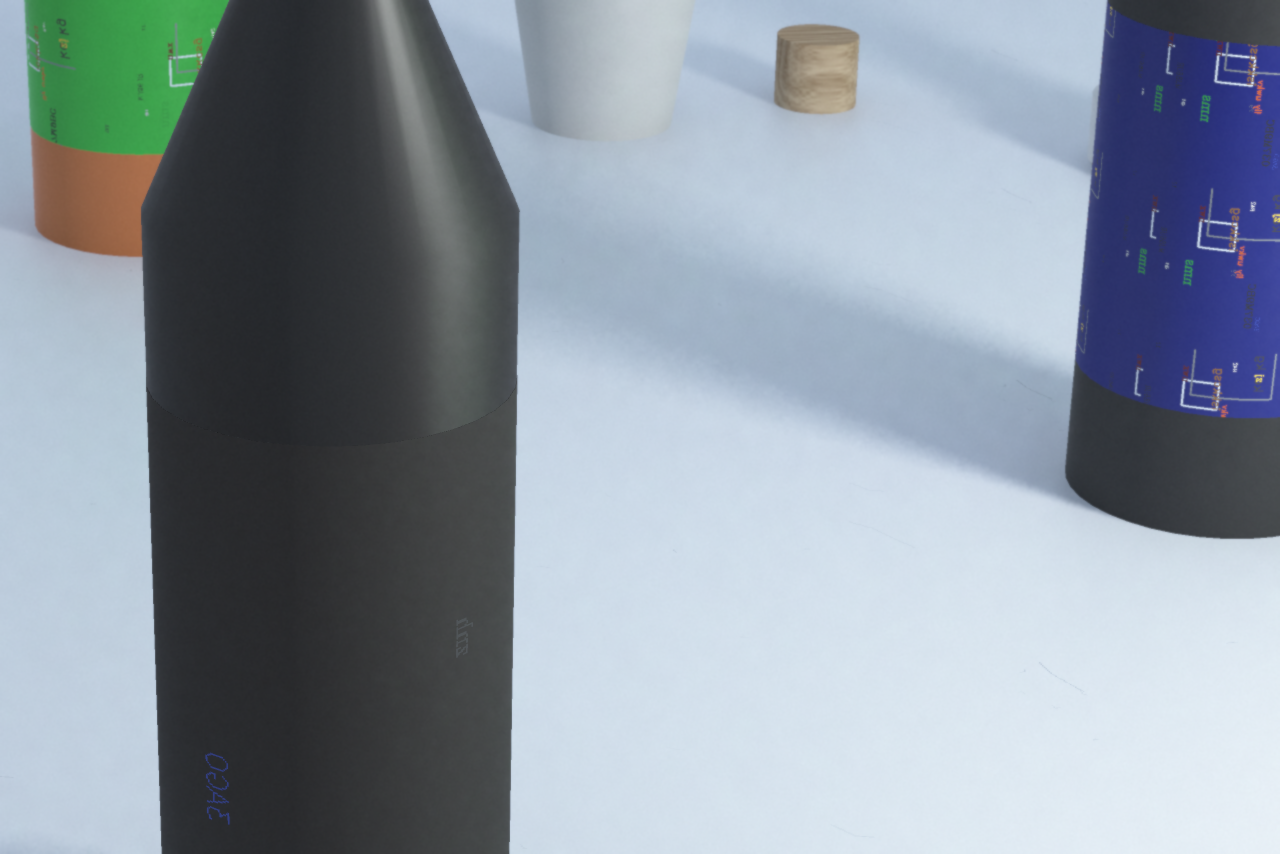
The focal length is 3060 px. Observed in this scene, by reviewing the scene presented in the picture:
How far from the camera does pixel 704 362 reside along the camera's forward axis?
1.062 m

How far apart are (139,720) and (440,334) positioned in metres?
0.249

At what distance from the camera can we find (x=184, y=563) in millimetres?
618

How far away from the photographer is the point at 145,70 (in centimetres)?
111.9

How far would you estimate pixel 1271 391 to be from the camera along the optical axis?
918 millimetres

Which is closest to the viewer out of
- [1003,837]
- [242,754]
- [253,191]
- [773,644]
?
[253,191]

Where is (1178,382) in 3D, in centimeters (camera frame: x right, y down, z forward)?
(16.2, -1.3, 92.1)

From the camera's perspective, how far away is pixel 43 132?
45.06 inches

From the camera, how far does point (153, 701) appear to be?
81.6 cm

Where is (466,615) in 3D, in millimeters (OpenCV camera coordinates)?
(-35, 38, 624)

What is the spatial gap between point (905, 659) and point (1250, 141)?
7.23 inches

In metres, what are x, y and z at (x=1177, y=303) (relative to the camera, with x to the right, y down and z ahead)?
(0.160, -0.037, 0.913)

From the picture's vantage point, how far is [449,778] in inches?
24.99

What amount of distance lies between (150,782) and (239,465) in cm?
19.9

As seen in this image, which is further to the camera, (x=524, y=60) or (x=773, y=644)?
(x=524, y=60)

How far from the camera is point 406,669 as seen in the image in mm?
619

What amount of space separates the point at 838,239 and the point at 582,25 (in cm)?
16.2

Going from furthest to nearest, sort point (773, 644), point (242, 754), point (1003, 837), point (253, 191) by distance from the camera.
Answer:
point (773, 644) > point (1003, 837) > point (242, 754) > point (253, 191)

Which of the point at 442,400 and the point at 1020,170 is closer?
the point at 442,400

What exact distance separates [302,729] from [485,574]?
1.91 inches

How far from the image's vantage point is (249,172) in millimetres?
584

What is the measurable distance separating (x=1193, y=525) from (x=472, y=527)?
377 mm
